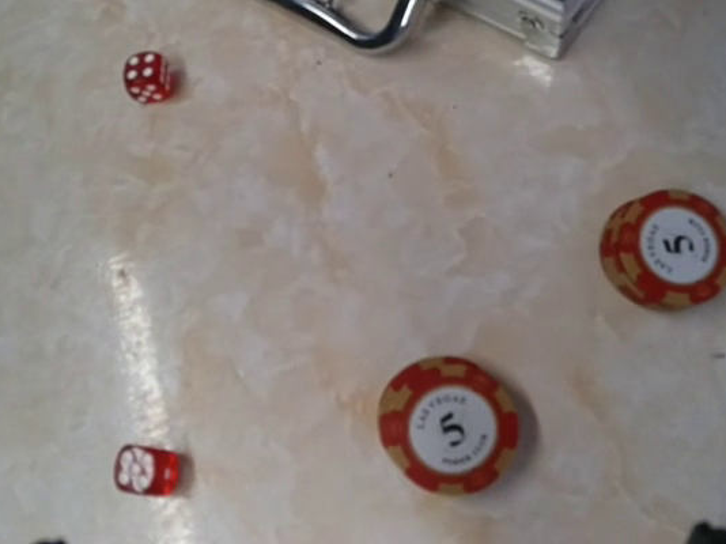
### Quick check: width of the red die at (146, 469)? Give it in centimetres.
Somewhere near 2.1 centimetres.

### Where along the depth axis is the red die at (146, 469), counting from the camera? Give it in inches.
I'd say 8.2 inches.

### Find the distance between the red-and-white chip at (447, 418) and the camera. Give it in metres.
Roughly 0.205 metres.

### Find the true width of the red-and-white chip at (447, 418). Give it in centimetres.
roughly 4.4 centimetres

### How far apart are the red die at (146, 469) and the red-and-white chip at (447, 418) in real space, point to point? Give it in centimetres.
Straight line: 9.7 centimetres.

